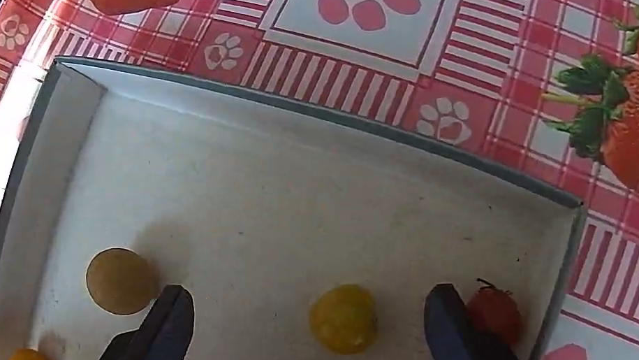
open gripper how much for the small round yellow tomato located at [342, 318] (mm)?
21 millimetres.
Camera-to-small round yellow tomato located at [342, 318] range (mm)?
122 millimetres.
